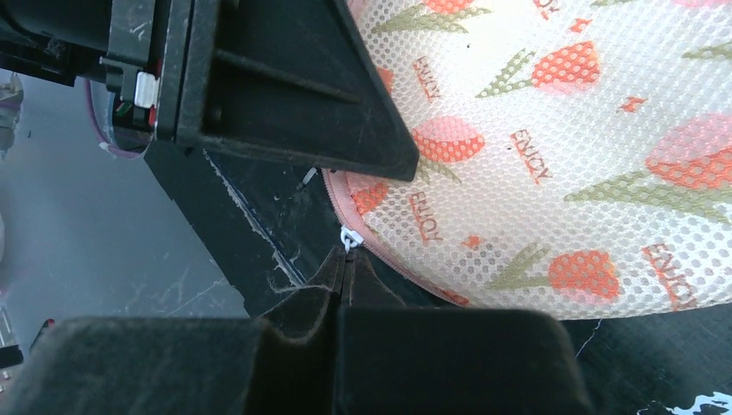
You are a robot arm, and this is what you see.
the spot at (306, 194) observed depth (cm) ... 26
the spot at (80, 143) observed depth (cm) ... 43
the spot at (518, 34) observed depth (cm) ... 14
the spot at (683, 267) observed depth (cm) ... 11
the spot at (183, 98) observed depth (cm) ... 9
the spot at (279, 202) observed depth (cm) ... 27
